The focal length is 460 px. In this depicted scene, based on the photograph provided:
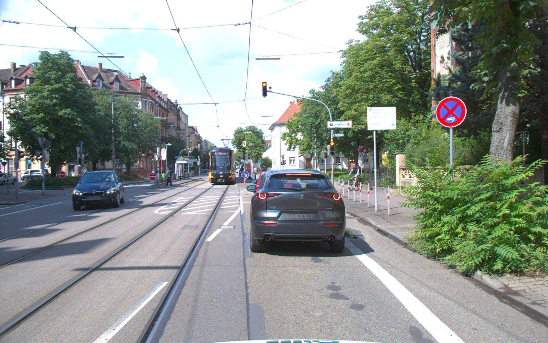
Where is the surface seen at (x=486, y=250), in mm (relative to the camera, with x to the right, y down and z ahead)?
(3135, 1170, 6941)

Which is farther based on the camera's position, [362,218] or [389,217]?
[362,218]

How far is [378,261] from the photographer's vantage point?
789 cm

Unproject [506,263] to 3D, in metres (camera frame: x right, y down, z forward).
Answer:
(3.33, 1.32, 6.74)

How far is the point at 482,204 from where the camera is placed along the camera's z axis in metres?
7.45

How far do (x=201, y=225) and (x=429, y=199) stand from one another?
6.33 metres

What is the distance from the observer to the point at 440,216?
850cm

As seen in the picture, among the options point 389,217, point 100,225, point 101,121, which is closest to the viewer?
point 100,225

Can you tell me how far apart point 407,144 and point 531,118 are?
837 cm

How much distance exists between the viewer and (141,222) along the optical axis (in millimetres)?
13423

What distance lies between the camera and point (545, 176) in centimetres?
1334

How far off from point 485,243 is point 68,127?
47.6 m

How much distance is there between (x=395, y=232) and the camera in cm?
1182

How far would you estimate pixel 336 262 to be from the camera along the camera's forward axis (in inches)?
307

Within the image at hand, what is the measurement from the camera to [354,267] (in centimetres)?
748

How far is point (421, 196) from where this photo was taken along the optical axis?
9032 mm

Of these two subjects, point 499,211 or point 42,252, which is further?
point 42,252

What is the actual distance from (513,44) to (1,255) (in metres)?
9.82

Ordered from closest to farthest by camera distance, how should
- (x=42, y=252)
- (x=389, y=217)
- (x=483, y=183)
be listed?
(x=483, y=183) → (x=42, y=252) → (x=389, y=217)

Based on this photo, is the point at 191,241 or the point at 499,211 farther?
the point at 191,241

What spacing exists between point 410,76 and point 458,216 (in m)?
31.2

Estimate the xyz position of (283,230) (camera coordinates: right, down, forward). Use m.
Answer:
(0.10, 1.03, 8.06)

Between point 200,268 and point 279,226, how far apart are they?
1.58 m
